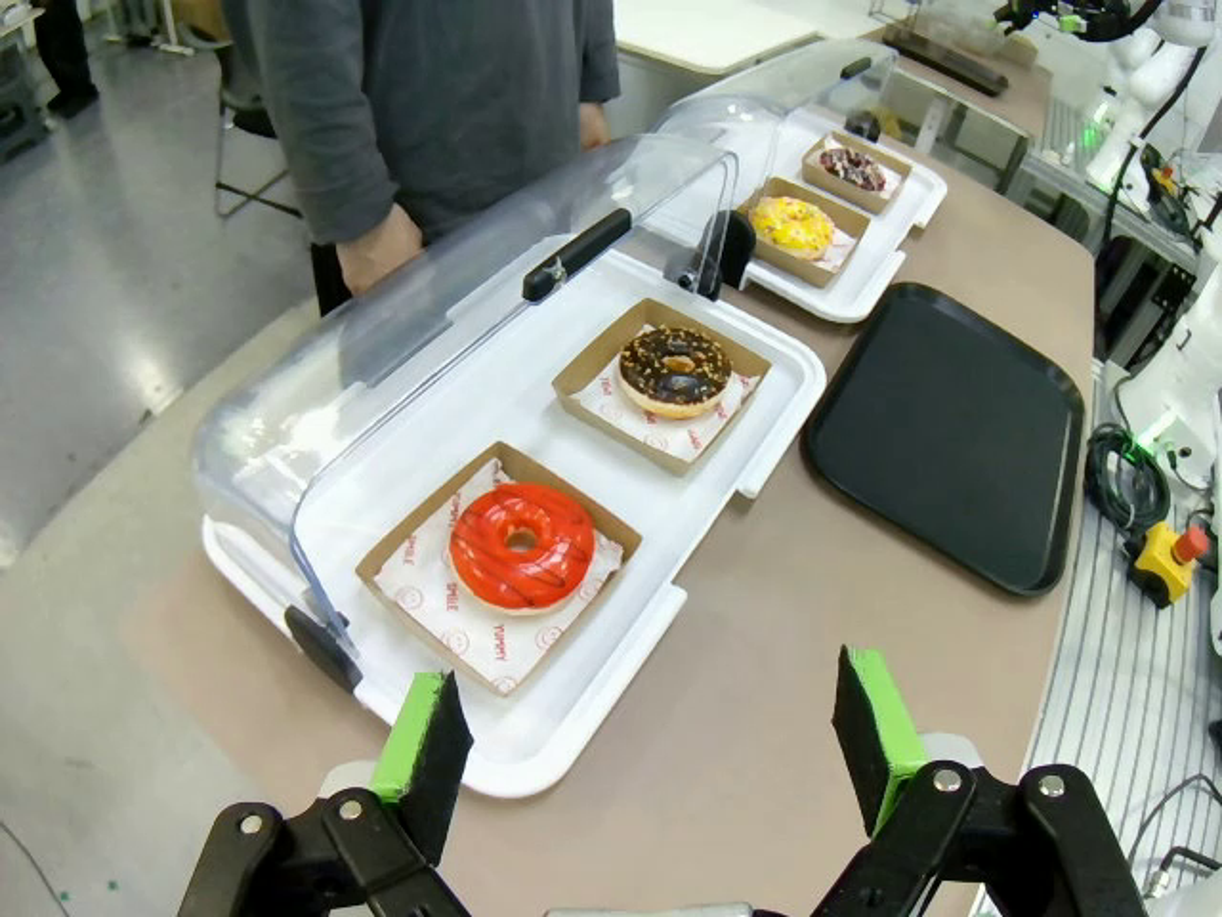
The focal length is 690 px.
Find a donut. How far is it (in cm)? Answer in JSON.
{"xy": [524, 535], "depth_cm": 45.1}
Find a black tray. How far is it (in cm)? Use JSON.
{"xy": [944, 425], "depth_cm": 60.7}
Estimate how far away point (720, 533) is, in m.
0.505
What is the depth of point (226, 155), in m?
2.348
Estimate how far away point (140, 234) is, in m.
2.021
